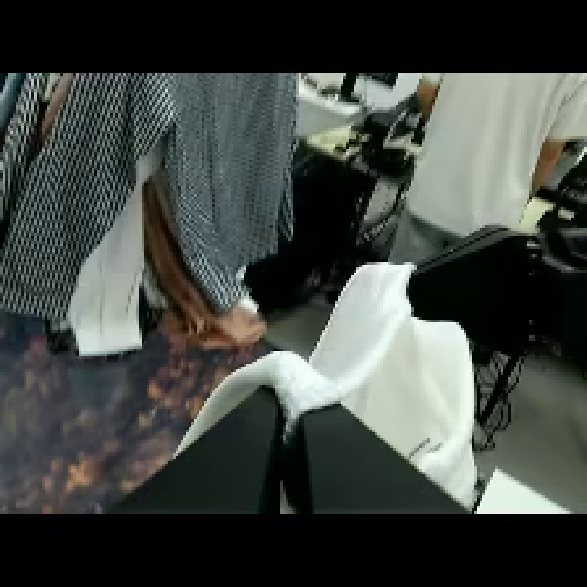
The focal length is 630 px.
Q1. What's the camera depth reading for the spot at <407, 140>?
A1. around 6.7 ft

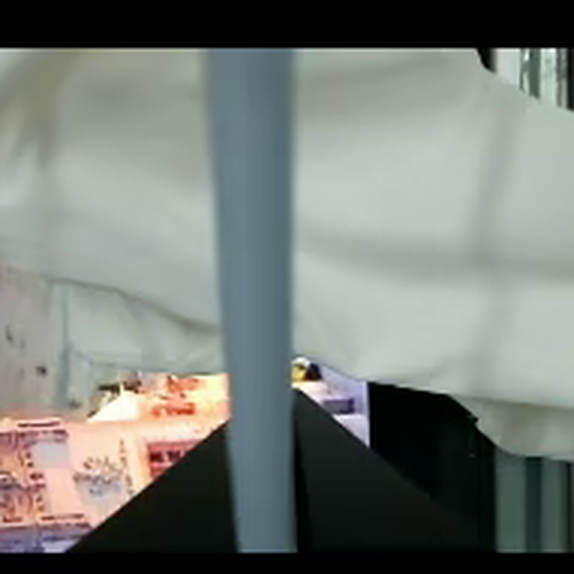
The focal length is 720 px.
Q2. What's the camera depth reading for the spot at <413, 70>?
A2. around 1.1 ft

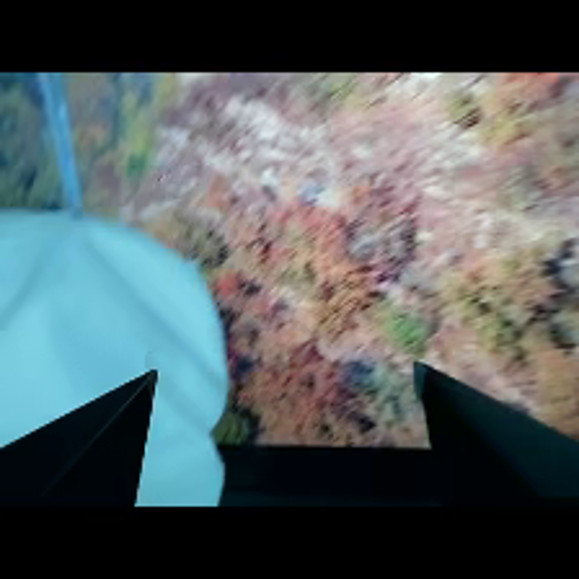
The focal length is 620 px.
Q3. What's the camera depth reading for the spot at <257, 482>?
A3. around 1.2 ft

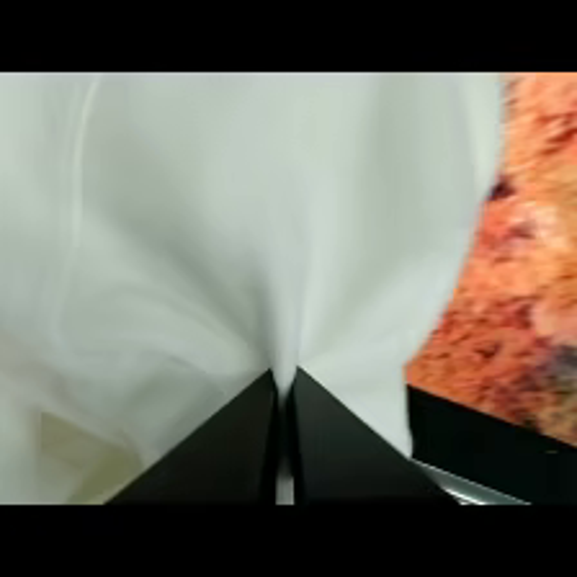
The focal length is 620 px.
Q4. What's the camera depth reading for the spot at <565, 168>?
A4. around 0.8 ft

